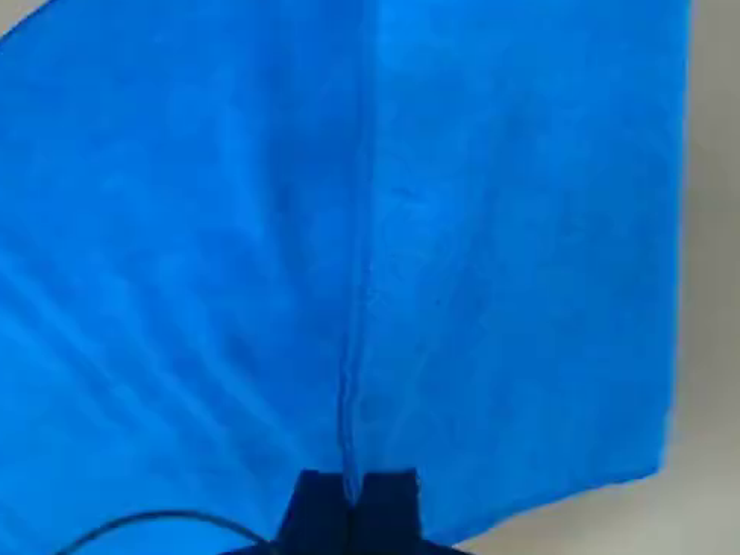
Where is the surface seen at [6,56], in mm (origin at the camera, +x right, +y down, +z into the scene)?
(-162, -98, 274)

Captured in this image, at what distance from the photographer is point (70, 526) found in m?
0.395

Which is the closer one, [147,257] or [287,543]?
[287,543]

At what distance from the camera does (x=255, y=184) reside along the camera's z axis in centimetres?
28.1

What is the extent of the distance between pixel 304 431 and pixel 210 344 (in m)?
0.072

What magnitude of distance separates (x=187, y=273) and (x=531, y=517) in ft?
0.810

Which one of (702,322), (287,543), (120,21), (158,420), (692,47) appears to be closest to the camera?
(287,543)

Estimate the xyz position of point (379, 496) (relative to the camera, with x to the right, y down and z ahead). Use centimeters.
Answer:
(0.2, 4.8, 12.7)

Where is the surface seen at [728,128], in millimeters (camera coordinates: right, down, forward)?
(154, -64, 248)

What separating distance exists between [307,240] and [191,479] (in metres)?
0.180

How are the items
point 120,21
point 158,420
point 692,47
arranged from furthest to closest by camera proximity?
point 158,420 > point 120,21 > point 692,47

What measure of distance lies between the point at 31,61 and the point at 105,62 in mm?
35

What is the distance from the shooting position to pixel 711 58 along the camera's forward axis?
23.9cm

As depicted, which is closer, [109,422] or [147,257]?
[147,257]

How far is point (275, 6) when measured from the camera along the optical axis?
0.821 ft

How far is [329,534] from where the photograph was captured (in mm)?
113

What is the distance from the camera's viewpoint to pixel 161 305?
0.315 m

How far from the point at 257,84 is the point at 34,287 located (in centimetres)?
16.8

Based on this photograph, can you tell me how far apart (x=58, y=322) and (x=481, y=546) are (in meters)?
0.286

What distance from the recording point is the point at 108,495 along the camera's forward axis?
376mm

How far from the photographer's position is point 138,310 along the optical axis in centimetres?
31.7

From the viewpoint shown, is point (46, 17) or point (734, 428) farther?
point (734, 428)

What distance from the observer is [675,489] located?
0.325 m
